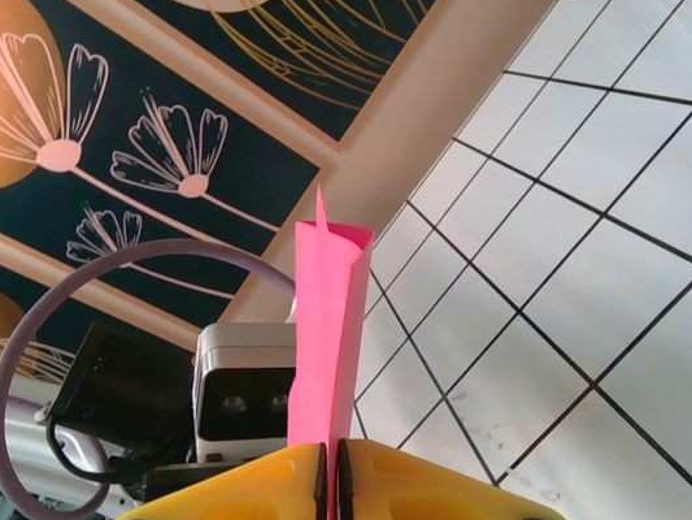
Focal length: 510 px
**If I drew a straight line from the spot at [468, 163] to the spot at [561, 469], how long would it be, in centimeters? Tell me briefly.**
Taking depth into account, the spot at [468, 163] and the spot at [561, 469] are 38.1 centimeters apart.

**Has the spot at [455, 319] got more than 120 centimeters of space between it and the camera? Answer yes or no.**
No.

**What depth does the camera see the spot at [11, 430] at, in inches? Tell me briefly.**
The depth of the spot at [11, 430] is 12.6 inches.

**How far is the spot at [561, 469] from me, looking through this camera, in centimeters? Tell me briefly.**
From the viewpoint of this photo, the spot at [561, 469] is 33.4 centimeters away.

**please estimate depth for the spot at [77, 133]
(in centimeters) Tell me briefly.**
From where the picture was taken, the spot at [77, 133] is about 63.9 centimeters away.

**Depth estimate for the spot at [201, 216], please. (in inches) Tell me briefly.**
In this image, the depth of the spot at [201, 216] is roughly 28.0 inches.

